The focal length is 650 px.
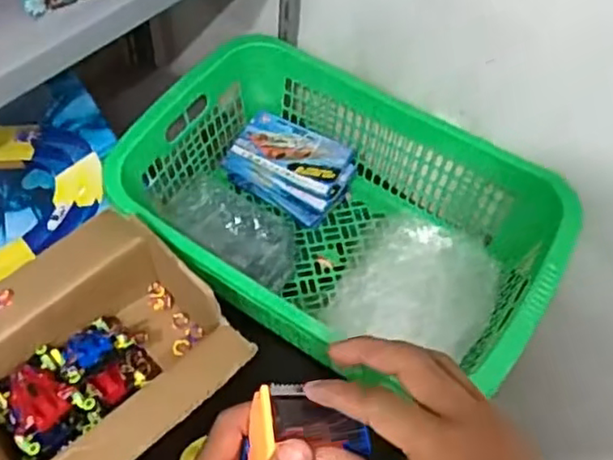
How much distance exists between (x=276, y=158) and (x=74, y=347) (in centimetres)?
40.3

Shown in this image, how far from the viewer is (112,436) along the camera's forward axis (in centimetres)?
69.9

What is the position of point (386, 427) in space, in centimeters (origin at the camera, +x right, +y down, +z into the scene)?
(4.0, 9.7, 32.1)

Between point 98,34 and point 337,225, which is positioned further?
point 337,225

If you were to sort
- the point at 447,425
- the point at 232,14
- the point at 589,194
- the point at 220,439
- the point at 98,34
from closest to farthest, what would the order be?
1. the point at 447,425
2. the point at 220,439
3. the point at 98,34
4. the point at 589,194
5. the point at 232,14

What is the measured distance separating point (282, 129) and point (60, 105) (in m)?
0.33

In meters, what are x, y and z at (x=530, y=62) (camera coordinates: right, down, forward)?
(0.312, -0.233, 0.914)

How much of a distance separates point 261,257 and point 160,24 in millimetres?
690

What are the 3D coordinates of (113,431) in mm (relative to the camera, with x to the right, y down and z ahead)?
(-212, 221, 705)

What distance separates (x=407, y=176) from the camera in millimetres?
1029

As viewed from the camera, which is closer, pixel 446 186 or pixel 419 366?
pixel 419 366

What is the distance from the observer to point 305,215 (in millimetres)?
974

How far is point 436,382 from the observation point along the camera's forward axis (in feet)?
1.08

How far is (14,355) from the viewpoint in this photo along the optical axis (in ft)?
2.59

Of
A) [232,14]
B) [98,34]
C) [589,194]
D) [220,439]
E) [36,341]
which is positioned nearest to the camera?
[220,439]

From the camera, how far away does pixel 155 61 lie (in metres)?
1.38

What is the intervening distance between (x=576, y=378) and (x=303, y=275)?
1.825 ft

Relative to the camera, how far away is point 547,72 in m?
0.91

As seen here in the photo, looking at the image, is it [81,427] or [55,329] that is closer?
[81,427]

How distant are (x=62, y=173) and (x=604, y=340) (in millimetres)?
902

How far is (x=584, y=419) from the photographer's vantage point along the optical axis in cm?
119.3

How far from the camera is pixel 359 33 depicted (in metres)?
0.99

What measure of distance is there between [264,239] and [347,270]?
148 millimetres
